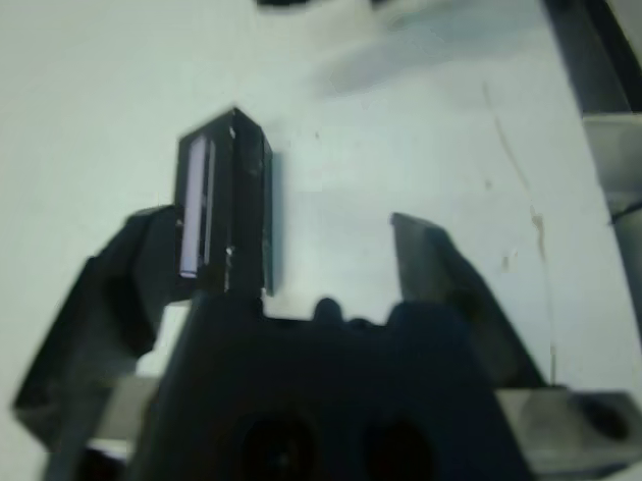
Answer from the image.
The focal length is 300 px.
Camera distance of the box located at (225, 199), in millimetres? Roughly 177 millimetres from the viewpoint.
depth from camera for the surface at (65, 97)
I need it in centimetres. Its depth is about 26.9 centimetres.
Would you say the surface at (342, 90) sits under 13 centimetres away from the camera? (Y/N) N
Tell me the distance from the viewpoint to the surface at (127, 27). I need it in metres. The depth is 0.290 metres.
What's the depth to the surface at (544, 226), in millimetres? Estimated at 192 millimetres.
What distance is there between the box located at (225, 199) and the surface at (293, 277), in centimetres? Around 6.8 centimetres.
